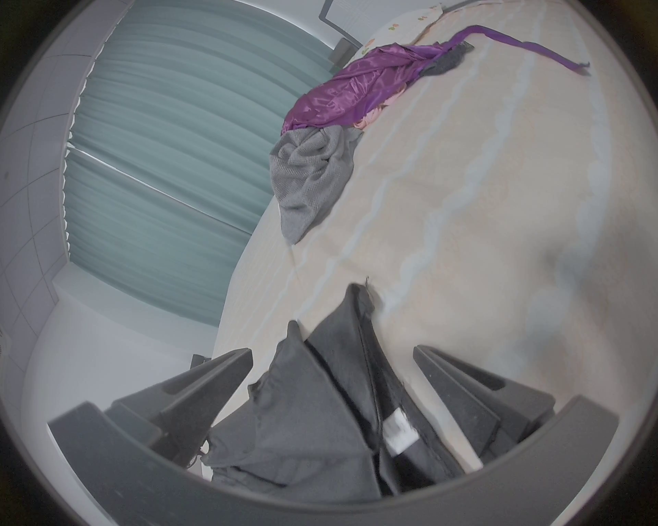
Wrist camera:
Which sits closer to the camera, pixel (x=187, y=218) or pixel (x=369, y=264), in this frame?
Pixel (x=369, y=264)
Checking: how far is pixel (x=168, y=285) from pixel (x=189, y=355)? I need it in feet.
About 3.1 ft
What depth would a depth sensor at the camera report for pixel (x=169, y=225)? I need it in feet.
About 4.3 ft
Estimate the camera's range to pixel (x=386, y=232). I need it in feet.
About 0.5 ft
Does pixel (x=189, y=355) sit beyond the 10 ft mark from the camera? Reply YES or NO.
NO
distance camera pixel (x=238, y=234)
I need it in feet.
About 5.1 ft
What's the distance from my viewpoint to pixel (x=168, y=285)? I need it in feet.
About 5.5 ft
